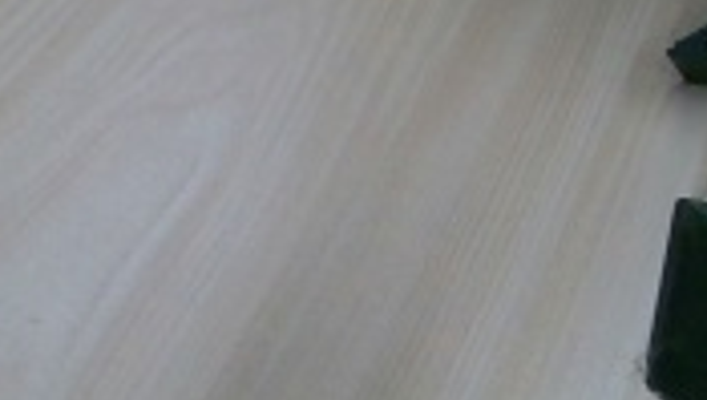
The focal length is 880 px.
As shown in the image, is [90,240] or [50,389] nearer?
[50,389]

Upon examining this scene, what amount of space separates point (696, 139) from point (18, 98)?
0.651 feet

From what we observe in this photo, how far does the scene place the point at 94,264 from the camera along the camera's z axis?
0.217 metres

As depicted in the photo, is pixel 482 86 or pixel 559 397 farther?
pixel 482 86

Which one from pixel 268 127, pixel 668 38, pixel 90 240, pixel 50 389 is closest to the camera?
pixel 50 389

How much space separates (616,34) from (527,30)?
0.029m

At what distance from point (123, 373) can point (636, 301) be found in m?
0.134

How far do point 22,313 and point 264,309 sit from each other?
0.196 feet

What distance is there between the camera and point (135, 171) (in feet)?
0.764

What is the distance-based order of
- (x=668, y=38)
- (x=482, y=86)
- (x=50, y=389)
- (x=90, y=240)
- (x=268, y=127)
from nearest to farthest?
(x=50, y=389), (x=90, y=240), (x=268, y=127), (x=482, y=86), (x=668, y=38)

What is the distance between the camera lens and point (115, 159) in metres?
0.234

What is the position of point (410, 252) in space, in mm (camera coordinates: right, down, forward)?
(14, 14, 235)

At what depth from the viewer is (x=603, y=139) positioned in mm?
268

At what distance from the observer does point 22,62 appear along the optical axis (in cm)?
24.5

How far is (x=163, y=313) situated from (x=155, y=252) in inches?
0.67

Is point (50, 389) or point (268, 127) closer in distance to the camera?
point (50, 389)

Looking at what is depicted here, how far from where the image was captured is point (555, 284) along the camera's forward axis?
239 mm

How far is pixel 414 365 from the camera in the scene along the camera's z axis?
0.219m

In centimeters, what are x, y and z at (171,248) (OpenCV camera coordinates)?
(-4.7, 1.3, 22.3)

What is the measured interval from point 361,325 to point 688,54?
0.127 metres

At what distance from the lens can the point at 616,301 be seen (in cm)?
24.0

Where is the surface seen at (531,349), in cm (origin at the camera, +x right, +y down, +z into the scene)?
(4.3, 3.7, 22.8)

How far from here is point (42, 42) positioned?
0.250 m
